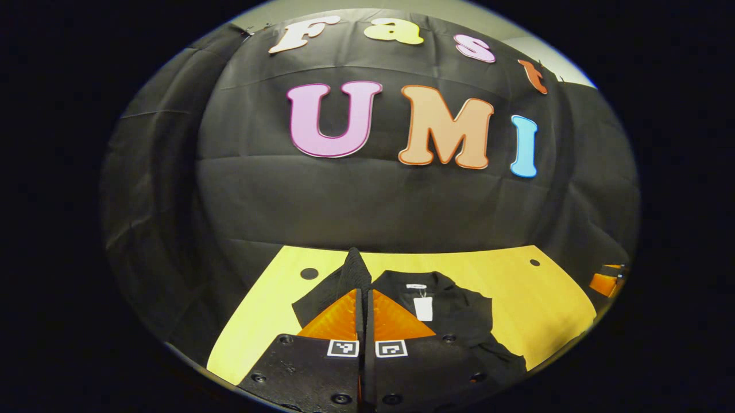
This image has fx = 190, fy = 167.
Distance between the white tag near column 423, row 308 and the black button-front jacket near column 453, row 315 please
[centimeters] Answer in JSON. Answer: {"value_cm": 7.5}
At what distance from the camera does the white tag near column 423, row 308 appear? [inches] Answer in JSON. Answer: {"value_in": 13.4}
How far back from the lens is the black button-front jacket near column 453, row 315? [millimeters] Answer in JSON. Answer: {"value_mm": 300}
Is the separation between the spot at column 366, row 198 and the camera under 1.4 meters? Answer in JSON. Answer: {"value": true}
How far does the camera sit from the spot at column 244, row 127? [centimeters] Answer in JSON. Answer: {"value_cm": 47.9}
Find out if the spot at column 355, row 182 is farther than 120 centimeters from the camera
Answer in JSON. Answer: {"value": false}
